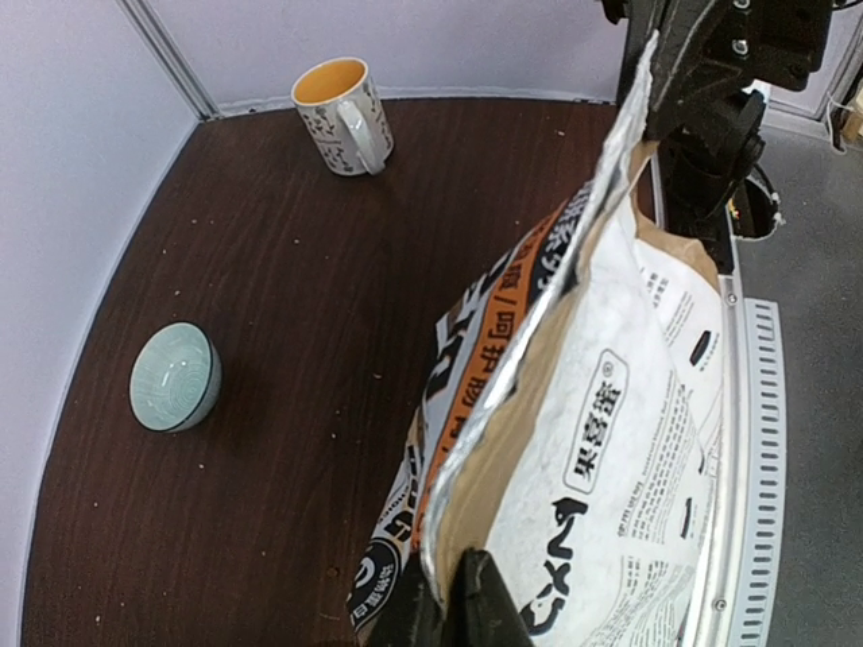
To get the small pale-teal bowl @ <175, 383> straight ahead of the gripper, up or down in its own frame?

It's down.

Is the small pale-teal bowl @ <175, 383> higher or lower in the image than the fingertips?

In the image, the small pale-teal bowl @ <175, 383> appears higher than the fingertips.

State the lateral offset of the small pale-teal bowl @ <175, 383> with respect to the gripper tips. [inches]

About 11.0 in to the left.

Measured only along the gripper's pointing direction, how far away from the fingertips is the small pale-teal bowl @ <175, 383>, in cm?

29.1 cm in the pointing direction.

